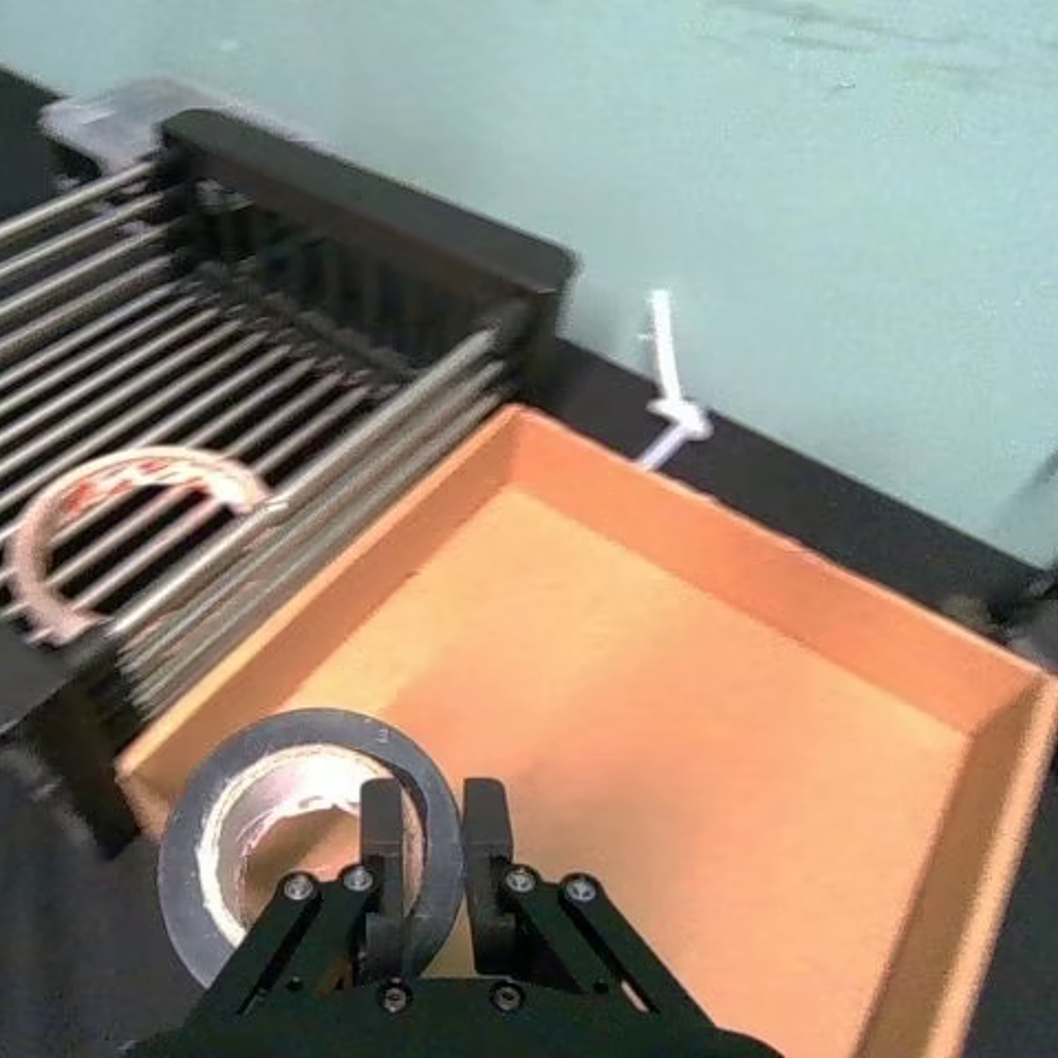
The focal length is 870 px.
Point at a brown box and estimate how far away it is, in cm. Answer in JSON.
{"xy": [790, 765], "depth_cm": 28.0}
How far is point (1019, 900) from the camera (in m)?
0.253
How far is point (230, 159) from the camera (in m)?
0.377
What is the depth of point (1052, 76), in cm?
26.5
